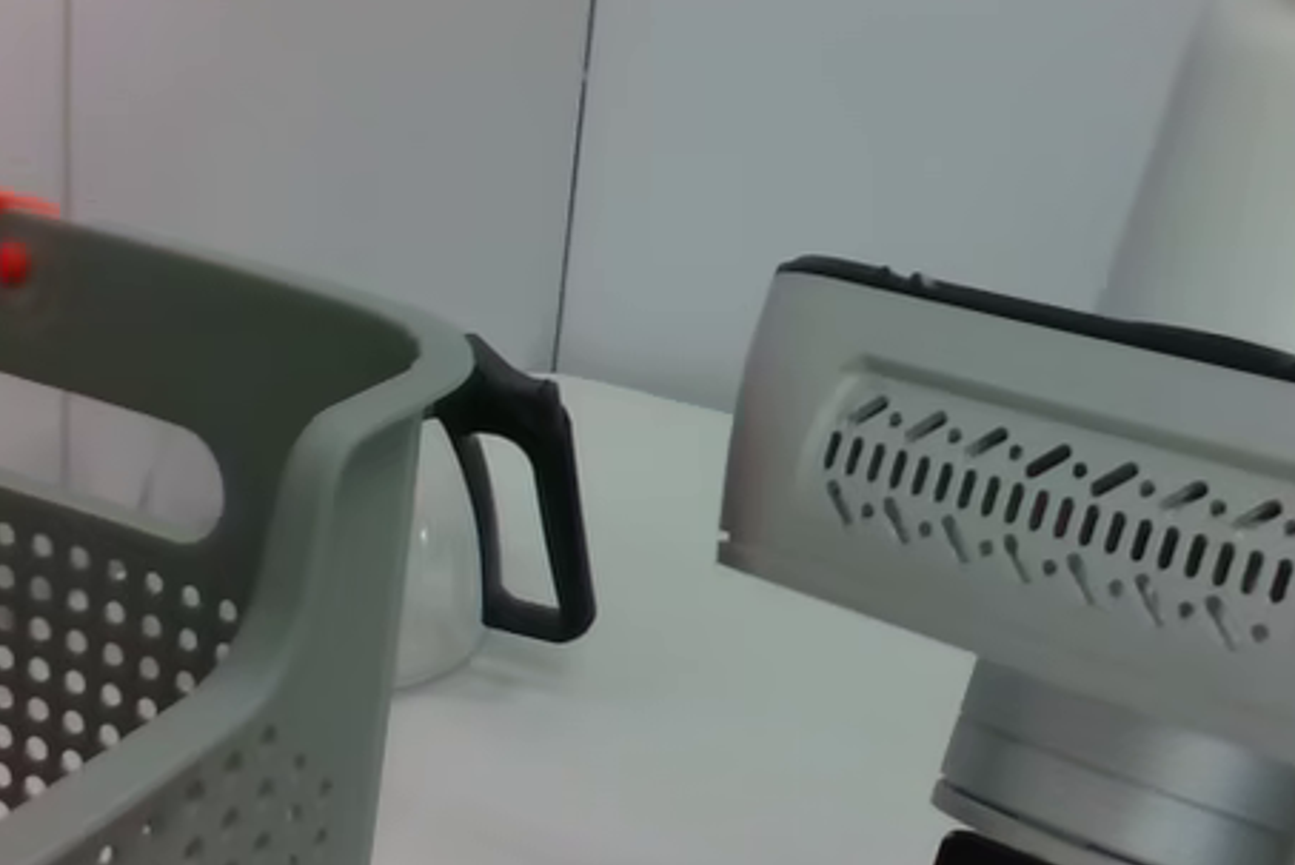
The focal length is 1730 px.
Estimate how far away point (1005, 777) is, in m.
0.261
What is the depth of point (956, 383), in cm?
25.3
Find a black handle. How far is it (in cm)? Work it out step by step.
Location: (500, 401)
Edges: (478, 338), (557, 639)
Apparent span = √((557 − 478)² + (639 − 338)²) = 311 px
True span ≈ 11.1 cm
Depth = focal length × true span ÷ apparent span = 1730 × 11.1 ÷ 311 = 61.7 cm
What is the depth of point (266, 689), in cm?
26.1
